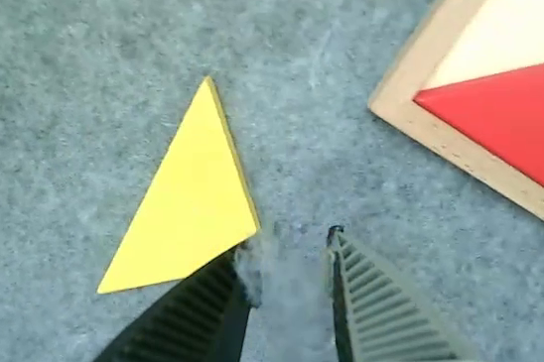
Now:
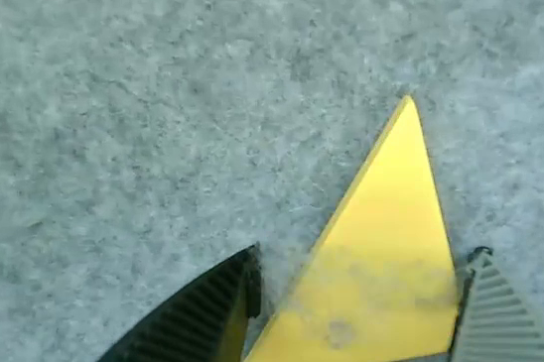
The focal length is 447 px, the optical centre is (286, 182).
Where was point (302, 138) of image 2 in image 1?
[134, 103]
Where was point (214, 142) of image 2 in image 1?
[64, 102]
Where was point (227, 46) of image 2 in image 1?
[68, 26]
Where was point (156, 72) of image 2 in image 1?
[11, 44]
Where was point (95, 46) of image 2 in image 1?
out of view
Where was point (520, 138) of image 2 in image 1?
[296, 112]
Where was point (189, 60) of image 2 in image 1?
[38, 36]
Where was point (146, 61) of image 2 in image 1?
[2, 35]
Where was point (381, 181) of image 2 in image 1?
[191, 139]
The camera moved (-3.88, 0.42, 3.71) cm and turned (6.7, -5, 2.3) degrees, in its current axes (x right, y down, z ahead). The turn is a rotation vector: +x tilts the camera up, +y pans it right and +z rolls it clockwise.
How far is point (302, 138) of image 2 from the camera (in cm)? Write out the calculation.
Same point in image 1: (134, 103)
Lens distortion: small
With the camera's turn undone = (134, 103) rotated by (-6.7, 5, -2.3) degrees = (176, 163)
Shift in x = 176 - 302 = -126 px
Pixels from centre = 176 - 286 = -110 px
Depth = (focal length · move right - pixels from centre · move ahead) / shift = (447 · (-3.88) - (-110) · 3.71) / (-126) = (-1734.36 - (-408.1)) / (-126) = -1326.26 / (-126) = 10.5 cm
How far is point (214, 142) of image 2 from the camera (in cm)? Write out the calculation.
Same point in image 1: (64, 102)
Lens distortion: small
With the camera's turn undone = (64, 102) rotated by (-6.7, 5, -2.3) degrees = (111, 165)
Shift in x = 111 - 214 = -103 px
Pixels from centre = 111 - 286 = -175 px
Depth = (focal length · move right - pixels from centre · move ahead) / shift = (447 · (-3.88) - (-175) · 3.71) / (-103) = (-1734.36 - (-649.25)) / (-103) = -1085.11 / (-103) = 10.5 cm
